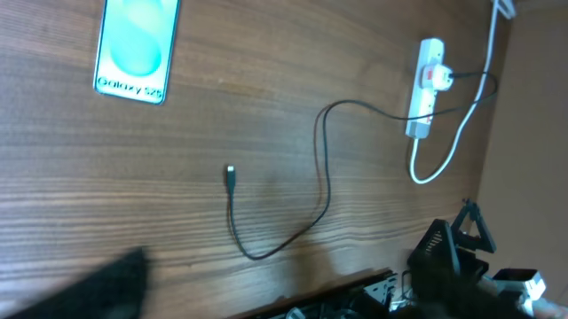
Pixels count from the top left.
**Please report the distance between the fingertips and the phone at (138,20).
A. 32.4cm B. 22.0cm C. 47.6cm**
A

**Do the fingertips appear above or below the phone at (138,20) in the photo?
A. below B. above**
A

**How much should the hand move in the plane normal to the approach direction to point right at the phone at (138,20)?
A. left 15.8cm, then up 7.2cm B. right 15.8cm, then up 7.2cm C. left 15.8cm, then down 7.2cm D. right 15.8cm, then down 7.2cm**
A

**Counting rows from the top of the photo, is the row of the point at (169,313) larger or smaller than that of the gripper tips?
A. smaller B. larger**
B

